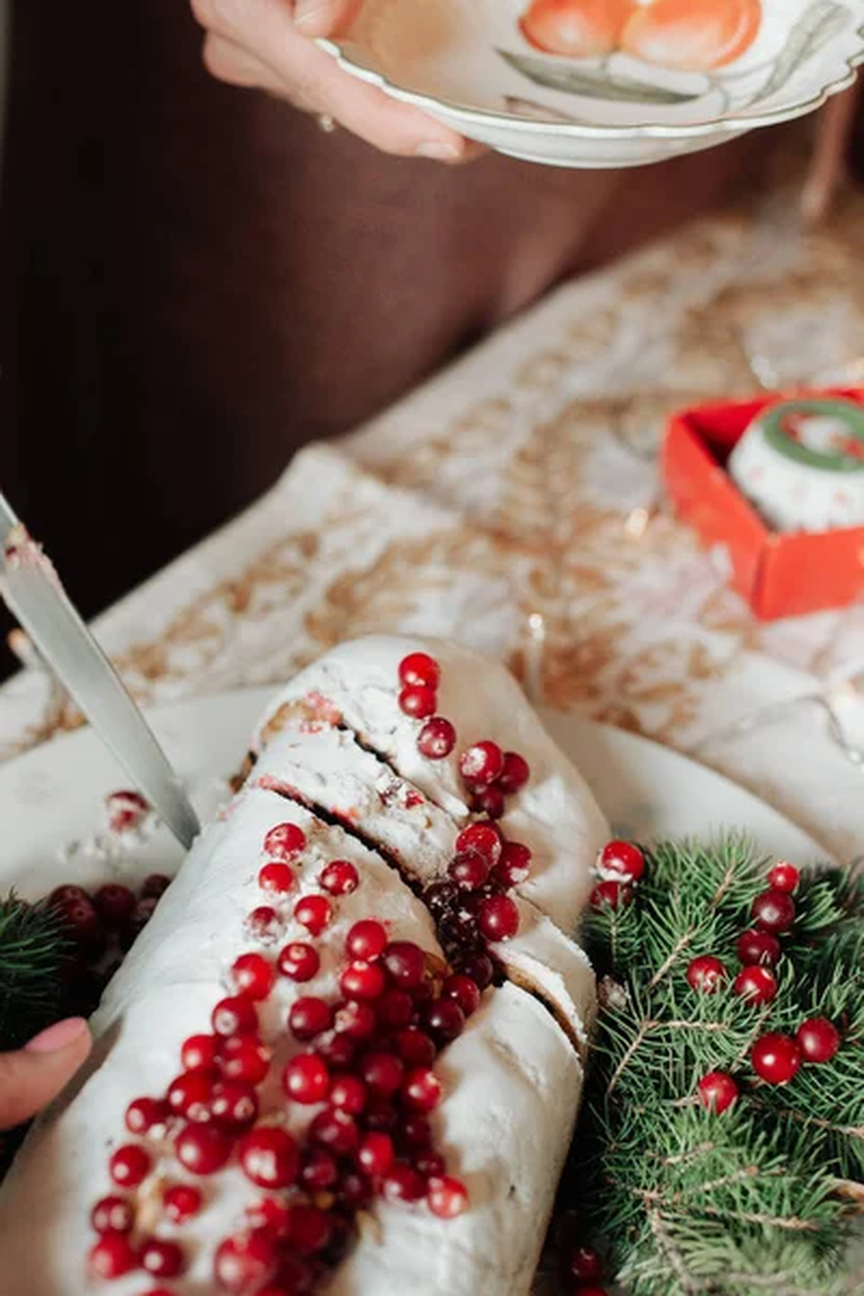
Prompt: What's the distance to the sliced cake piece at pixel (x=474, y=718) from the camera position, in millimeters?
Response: Around 560 mm

